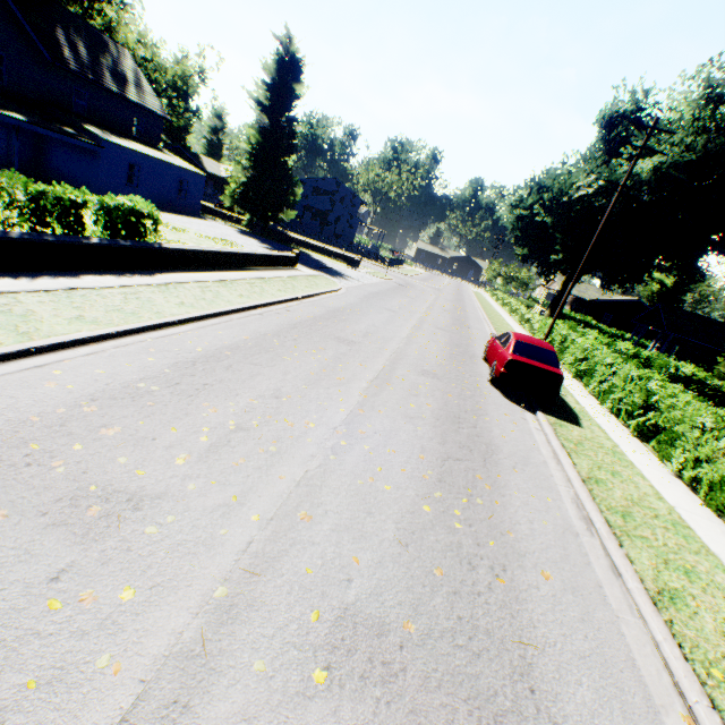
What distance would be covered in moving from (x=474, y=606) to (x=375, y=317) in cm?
1263

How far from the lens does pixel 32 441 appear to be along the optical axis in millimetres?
3859

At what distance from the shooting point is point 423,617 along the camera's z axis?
3.39m

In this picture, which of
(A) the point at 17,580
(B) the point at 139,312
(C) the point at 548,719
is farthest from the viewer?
(B) the point at 139,312

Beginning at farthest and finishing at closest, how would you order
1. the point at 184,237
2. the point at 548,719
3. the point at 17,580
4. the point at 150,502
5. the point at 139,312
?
the point at 184,237
the point at 139,312
the point at 150,502
the point at 548,719
the point at 17,580

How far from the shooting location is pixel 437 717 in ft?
8.82

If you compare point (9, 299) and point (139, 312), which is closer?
point (9, 299)

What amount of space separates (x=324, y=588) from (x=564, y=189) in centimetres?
3877

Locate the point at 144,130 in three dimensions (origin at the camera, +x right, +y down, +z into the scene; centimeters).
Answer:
(-1859, -1975, 3091)

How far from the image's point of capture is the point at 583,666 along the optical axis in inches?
136

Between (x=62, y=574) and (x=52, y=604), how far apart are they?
25cm

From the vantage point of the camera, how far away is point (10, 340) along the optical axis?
5.25 meters

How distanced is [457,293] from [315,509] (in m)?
43.2

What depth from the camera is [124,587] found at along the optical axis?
2830 millimetres

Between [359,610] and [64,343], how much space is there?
19.2 ft

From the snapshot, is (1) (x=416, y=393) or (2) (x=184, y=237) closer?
(1) (x=416, y=393)

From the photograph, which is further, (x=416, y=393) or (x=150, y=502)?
(x=416, y=393)

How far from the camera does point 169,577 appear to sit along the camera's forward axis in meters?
3.01

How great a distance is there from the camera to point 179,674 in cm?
245

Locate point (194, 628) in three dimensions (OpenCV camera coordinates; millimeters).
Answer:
(-1264, 1997, 2725)

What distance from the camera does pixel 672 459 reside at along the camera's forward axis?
8.97 m

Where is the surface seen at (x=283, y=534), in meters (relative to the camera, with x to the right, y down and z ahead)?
(-0.82, 1.78, 3.76)

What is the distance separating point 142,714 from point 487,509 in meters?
4.43
